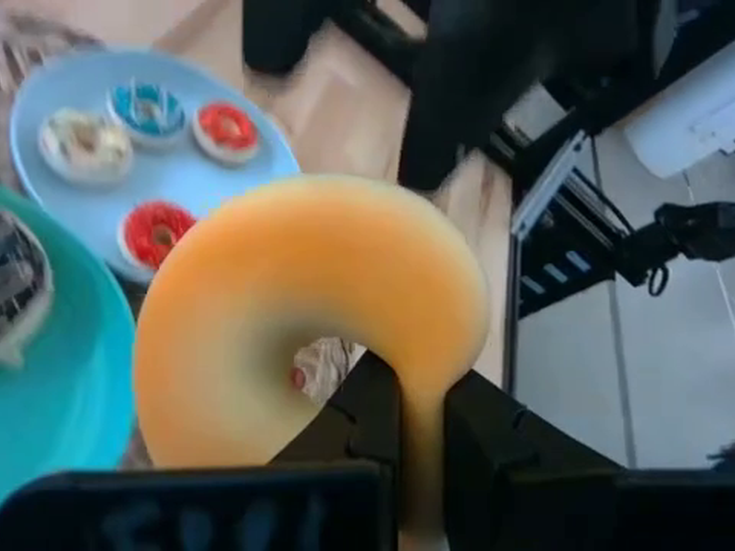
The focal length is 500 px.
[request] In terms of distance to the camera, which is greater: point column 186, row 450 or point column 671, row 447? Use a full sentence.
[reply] For point column 186, row 450 versus point column 671, row 447, the deeper object is point column 671, row 447.
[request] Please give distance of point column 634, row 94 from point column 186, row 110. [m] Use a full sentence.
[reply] Point column 634, row 94 and point column 186, row 110 are 0.485 metres apart.
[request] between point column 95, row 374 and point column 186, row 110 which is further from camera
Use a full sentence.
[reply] Seen from the camera, of point column 95, row 374 and point column 186, row 110 the further one is point column 186, row 110.
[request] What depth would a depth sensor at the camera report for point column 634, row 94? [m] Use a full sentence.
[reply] The distance between the lens and point column 634, row 94 is 0.557 metres.
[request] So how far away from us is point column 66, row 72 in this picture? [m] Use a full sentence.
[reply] Point column 66, row 72 has a depth from the camera of 0.303 metres.
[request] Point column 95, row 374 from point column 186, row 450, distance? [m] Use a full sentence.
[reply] In the real scene, point column 95, row 374 and point column 186, row 450 are separated by 0.181 metres, point to point.
